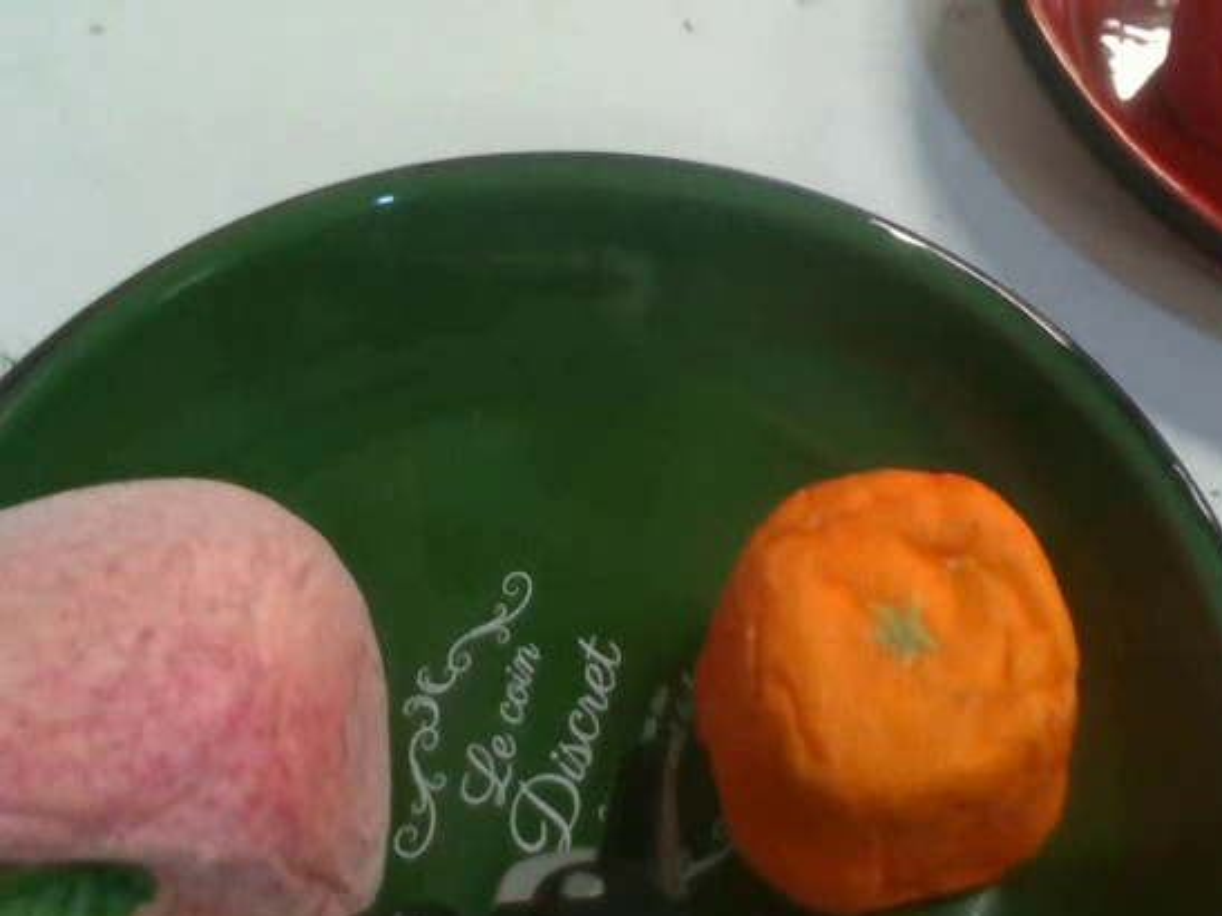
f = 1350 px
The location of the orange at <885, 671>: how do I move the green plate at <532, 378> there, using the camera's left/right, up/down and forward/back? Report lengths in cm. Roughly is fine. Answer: Right by 6 cm, then down by 5 cm, then back by 7 cm.
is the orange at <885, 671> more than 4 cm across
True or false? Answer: True.
